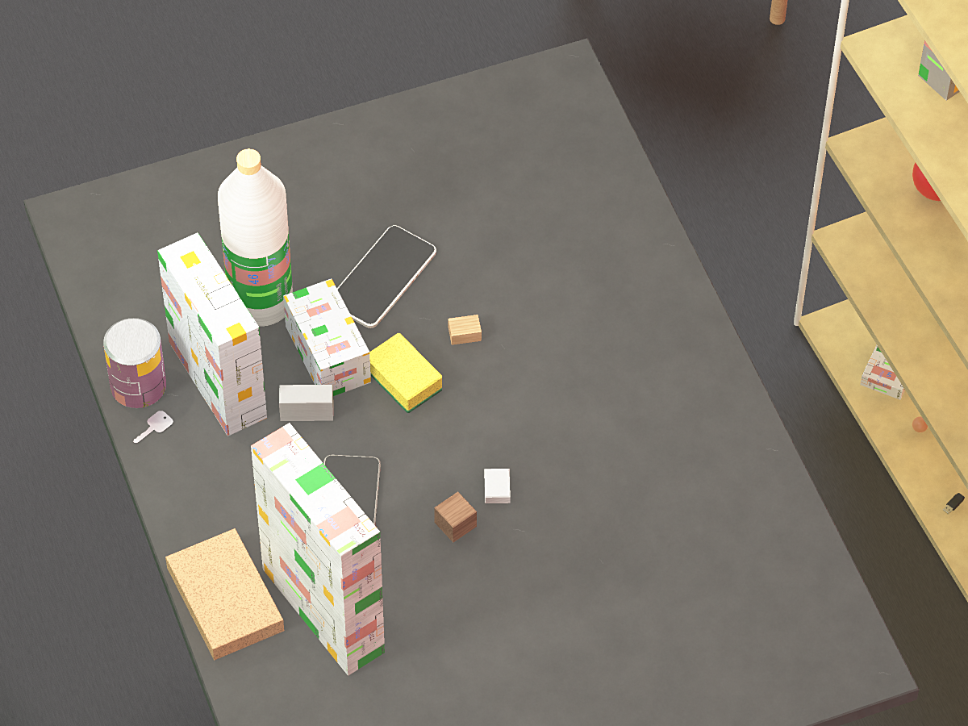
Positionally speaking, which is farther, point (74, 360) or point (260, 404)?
point (74, 360)

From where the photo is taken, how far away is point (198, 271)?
4175mm

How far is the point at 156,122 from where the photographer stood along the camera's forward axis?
577.0 centimetres

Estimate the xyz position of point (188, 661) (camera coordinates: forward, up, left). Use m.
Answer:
(5.163, -0.471, 0.467)

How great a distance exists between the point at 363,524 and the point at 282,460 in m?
0.133

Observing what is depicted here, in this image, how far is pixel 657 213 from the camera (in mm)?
4495

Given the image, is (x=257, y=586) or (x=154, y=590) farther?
(x=154, y=590)

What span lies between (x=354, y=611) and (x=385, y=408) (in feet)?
1.379

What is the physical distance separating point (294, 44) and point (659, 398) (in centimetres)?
176.2

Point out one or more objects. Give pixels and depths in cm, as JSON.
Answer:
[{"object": "cube", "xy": [455, 516], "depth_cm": 417.3}]

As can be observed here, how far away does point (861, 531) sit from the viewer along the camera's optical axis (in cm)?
530.6

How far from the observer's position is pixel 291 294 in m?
4.325

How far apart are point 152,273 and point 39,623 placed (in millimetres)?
970

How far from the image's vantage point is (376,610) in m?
4.004

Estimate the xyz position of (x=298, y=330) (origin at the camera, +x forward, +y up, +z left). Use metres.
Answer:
(4.306, 0.043, 0.244)

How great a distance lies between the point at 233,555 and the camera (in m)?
4.150

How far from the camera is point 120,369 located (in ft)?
13.892
